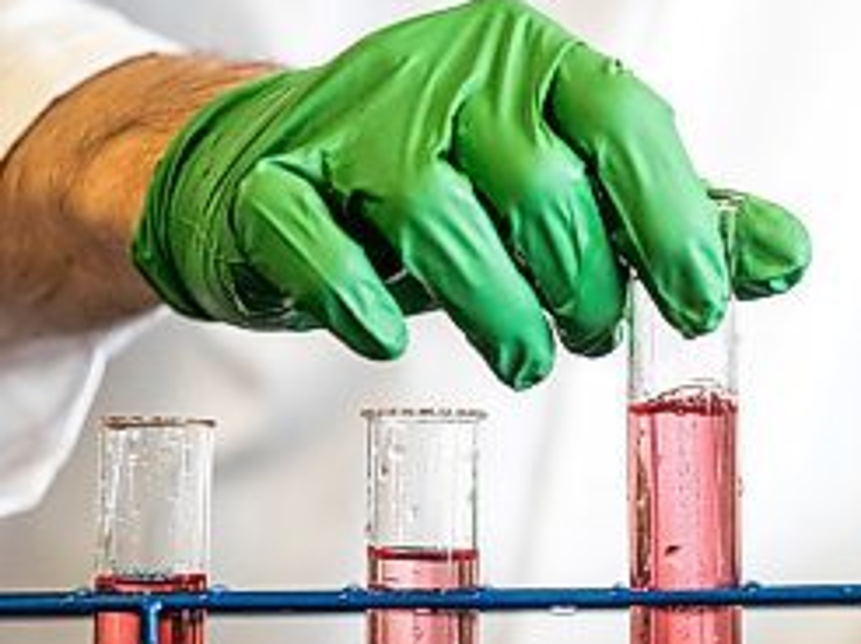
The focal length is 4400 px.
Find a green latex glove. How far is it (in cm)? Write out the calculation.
Pixel: (456, 201)
Edge pixels: (148, 194), (799, 222)
Apparent size = √((799 - 148)² + (222 - 194)²) = 652 px
Real size ≈ 14.8 cm
Depth = focal length × real size / apparent size = 4400 × 14.8 / 652 = 99.9 cm
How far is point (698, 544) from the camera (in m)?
0.97
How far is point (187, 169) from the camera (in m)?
1.06
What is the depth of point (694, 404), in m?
0.98
